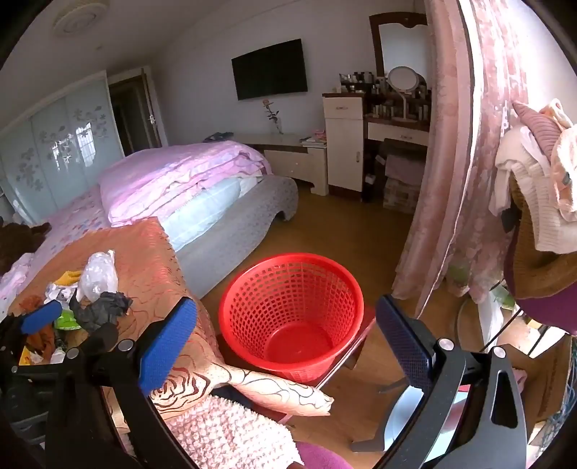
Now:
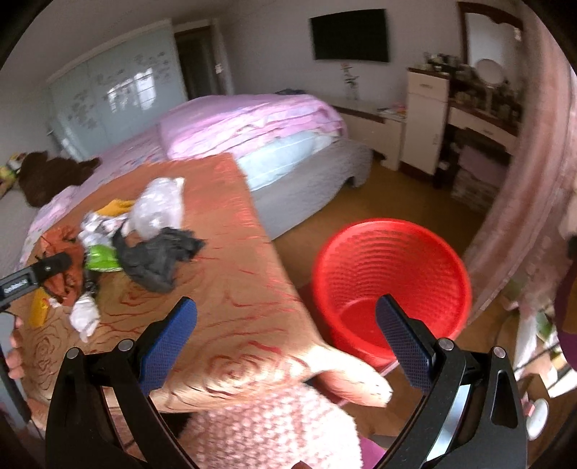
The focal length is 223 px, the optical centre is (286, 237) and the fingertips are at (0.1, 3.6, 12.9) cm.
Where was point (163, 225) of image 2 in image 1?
[101, 291]
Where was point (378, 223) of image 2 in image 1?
[276, 258]
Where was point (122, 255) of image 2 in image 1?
[77, 316]
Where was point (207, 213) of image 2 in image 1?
[135, 275]
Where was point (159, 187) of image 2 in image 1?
[96, 261]
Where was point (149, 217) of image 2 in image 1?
[92, 285]
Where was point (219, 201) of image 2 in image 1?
[144, 264]
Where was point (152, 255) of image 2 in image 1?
[97, 313]
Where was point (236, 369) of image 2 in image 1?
[161, 386]
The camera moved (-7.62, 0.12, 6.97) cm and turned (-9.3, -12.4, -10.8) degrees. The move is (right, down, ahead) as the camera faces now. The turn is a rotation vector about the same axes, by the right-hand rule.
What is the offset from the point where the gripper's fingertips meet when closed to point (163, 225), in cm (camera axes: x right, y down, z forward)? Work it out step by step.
In image 1: (101, 291)
Lens distortion: too large to triangulate
Estimated depth ≈ 19.9 cm
Right of the camera ≈ -12.4 cm
Down from the camera ≈ -1.2 cm
From the fingertips = (right, down, depth) - fingertips = (-12.4, -1.2, 19.9) - (0.1, 3.6, 12.9) = (-12.5, -4.8, 7.0) cm
Between the fingers? no
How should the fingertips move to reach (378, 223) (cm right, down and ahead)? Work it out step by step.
In image 1: (276, 258)
Lens distortion: too large to triangulate
Estimated depth ≈ 31.2 cm
Right of the camera ≈ 13.7 cm
Down from the camera ≈ -2.2 cm
From the fingertips = (right, down, depth) - fingertips = (13.7, -2.2, 31.2) - (0.1, 3.6, 12.9) = (13.6, -5.8, 18.3) cm
Between the fingers? no
